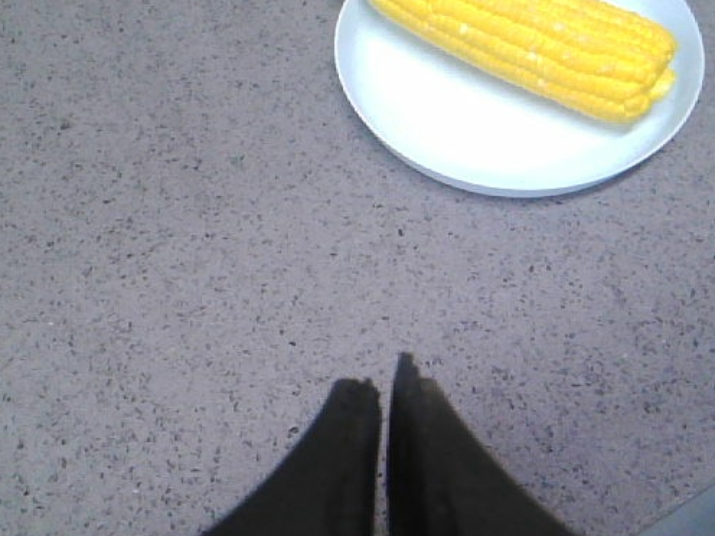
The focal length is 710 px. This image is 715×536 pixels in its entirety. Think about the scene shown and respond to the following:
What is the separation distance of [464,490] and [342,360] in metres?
0.22

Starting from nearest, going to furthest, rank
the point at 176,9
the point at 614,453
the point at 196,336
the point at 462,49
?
the point at 614,453, the point at 196,336, the point at 462,49, the point at 176,9

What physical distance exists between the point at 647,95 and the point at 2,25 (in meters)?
0.35

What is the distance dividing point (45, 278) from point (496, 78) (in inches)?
9.45

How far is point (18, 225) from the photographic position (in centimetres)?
34.2

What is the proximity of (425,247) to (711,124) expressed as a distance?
160 mm

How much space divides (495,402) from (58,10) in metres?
0.33

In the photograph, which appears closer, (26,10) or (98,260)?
(98,260)

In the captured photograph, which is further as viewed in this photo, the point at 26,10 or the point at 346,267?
the point at 26,10

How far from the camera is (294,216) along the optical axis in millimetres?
336

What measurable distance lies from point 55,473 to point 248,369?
3.28 inches

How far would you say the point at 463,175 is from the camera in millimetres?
332

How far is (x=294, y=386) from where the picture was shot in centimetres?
29.6

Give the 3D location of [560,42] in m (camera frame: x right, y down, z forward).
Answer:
(0.093, -0.103, 0.322)

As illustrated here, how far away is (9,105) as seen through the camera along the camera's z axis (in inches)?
14.91

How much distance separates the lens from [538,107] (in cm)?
35.5

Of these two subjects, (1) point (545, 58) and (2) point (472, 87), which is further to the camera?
(2) point (472, 87)

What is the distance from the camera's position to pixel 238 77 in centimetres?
38.1

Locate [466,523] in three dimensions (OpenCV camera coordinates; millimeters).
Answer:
(11, 27, 74)

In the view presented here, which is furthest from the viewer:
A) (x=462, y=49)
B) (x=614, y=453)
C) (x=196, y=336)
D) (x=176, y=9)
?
(x=176, y=9)

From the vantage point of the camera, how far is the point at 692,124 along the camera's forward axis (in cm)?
34.9

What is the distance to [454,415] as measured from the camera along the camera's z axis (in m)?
0.11

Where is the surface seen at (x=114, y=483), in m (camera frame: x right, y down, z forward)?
(-0.095, 0.084, 0.282)
